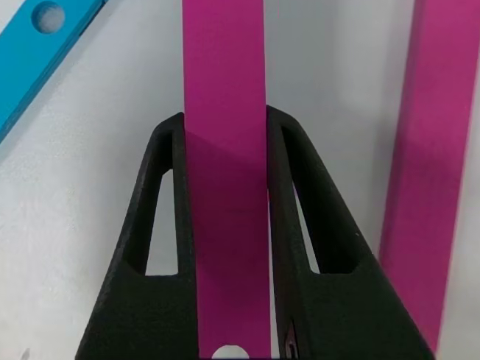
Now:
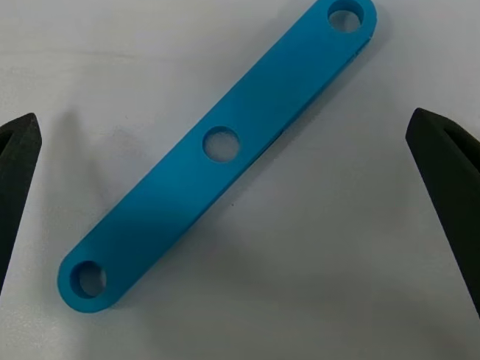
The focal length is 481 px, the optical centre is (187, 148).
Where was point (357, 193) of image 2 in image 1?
[176, 47]
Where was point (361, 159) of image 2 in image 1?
[177, 16]
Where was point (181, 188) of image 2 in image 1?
[16, 61]
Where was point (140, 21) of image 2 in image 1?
out of view
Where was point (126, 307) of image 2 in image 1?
out of view
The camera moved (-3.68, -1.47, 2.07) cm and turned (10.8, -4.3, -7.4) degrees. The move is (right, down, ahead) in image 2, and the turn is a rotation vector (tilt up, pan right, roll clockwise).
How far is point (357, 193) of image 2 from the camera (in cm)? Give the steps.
In image 1: (176, 47)
Lens distortion: small
Corrected for the turn = (176, 47) rotated by (-10.8, 4.3, 7.4) degrees = (219, 141)
Disparity in x = 219 - 357 = -138 px
Pixels from centre = 219 - 187 = 32 px
Depth = (focal length * move right - pixels from centre * move ahead) / disparity = (481 * (-3.68) - 32 * 2.07) / (-138) = (-1770.08 - 66.24) / (-138) = -1836.32 / (-138) = 13.3 cm
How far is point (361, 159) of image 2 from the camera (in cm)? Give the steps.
In image 1: (177, 16)
Lens distortion: small
Corrected for the turn = (177, 16) rotated by (-10.8, 4.3, 7.4) degrees = (224, 111)
Disparity in x = 224 - 361 = -137 px
Pixels from centre = 224 - 187 = 37 px
Depth = (focal length * move right - pixels from centre * move ahead) / disparity = (481 * (-3.68) - 37 * 2.07) / (-137) = (-1770.08 - 76.59) / (-137) = -1846.67 / (-137) = 13.5 cm
